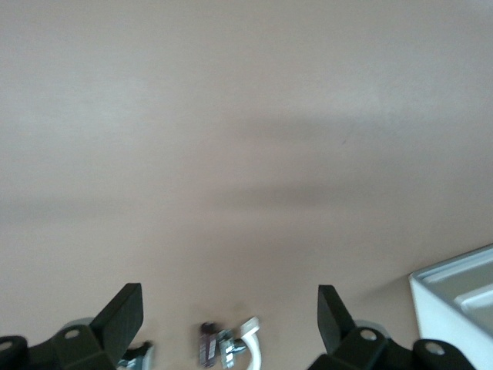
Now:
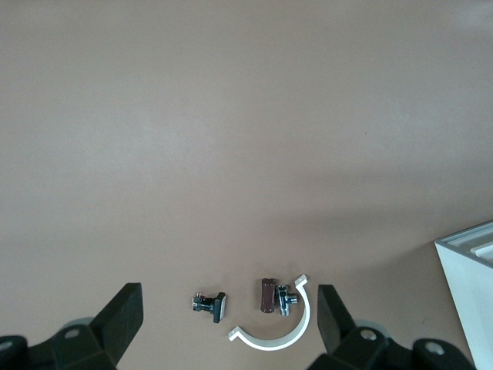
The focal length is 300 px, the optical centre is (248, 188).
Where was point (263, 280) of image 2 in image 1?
[203, 327]
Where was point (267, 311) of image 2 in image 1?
[206, 365]
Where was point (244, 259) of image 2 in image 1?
[177, 301]
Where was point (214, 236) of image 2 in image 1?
[136, 273]
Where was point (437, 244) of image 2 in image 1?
[413, 281]
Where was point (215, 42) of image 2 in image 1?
out of view
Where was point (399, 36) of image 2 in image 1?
[399, 11]
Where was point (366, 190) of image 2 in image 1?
[337, 215]
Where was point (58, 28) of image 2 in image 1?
out of view
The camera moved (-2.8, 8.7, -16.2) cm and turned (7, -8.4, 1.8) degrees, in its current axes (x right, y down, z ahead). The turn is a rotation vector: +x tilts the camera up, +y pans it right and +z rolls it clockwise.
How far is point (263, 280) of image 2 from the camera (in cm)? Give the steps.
Same point in image 1: (203, 327)
Lens distortion: small
Without the rotation = (203, 327) rotated by (-7, 8.4, -1.8) degrees = (251, 373)
Parallax in y = 373 − 280 = 93 px
Pixels from centre = 373 − 188 = 185 px
Depth = (focal length × move down − pixels from centre × move ahead) / parallax = (300 × 8.7 − 185 × (-16.2)) / 93 = (2610 − (-2997)) / 93 = 5607 / 93 = 60.3 cm
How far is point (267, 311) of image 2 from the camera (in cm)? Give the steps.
Same point in image 1: (206, 365)
Lens distortion: small
Without the rotation = (206, 365) rotated by (-7, 8.4, -1.8) degrees = (255, 417)
Parallax in y = 417 − 311 = 106 px
Pixels from centre = 417 − 188 = 229 px
Depth = (focal length × move down − pixels from centre × move ahead) / parallax = (300 × 8.7 − 229 × (-16.2)) / 106 = (2610 − (-3709.8)) / 106 = 6319.8 / 106 = 59.6 cm
